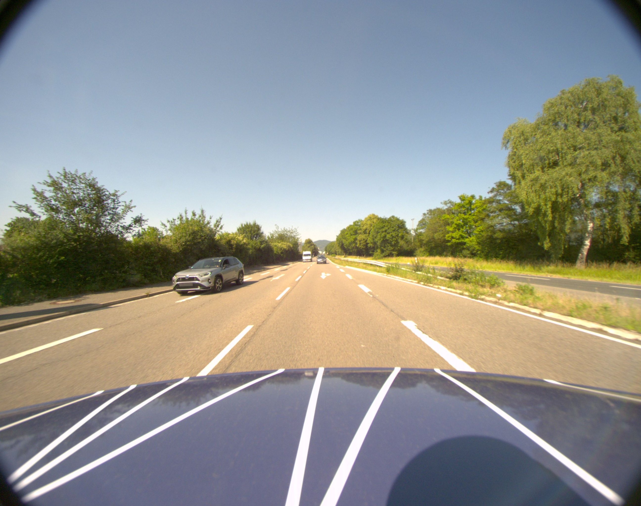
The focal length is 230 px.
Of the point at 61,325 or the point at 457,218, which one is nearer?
the point at 61,325

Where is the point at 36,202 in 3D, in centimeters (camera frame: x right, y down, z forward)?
(-1139, -211, 897)

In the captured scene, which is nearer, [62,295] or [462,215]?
[62,295]

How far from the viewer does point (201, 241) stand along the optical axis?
1856 centimetres

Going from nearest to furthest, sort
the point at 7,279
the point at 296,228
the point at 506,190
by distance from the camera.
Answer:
the point at 7,279 → the point at 506,190 → the point at 296,228

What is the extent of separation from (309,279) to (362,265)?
35.5 feet

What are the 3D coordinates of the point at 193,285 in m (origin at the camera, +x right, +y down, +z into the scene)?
(-5.45, 1.26, 9.57)

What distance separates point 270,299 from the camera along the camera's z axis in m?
8.76

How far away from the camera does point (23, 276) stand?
8641 mm

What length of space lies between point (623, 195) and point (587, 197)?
2336mm

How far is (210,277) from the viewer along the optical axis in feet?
32.6

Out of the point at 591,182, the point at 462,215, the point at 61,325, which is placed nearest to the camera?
the point at 61,325

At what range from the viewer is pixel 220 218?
20.4 m

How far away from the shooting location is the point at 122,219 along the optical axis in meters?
11.1

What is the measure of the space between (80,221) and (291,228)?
51.6 metres

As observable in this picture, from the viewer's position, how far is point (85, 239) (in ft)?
33.6

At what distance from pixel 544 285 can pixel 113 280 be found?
22.7 metres

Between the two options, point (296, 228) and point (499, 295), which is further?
point (296, 228)

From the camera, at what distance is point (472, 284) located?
348 inches

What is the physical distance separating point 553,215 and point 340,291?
71.2 ft

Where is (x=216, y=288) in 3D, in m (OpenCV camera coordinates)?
(-4.73, 1.51, 10.12)

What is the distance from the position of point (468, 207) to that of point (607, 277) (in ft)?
96.1

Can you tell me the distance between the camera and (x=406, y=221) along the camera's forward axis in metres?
60.3
